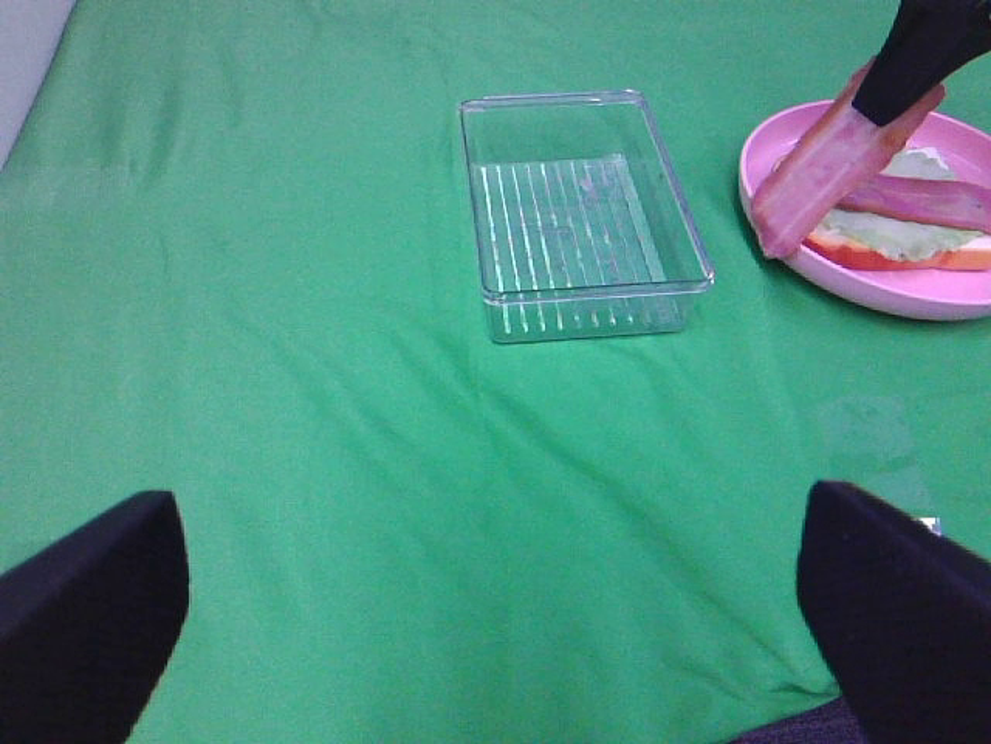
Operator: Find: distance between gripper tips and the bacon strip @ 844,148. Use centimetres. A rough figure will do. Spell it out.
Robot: Forty centimetres
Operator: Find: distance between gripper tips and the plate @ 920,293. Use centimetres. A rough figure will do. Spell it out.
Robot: Forty-two centimetres
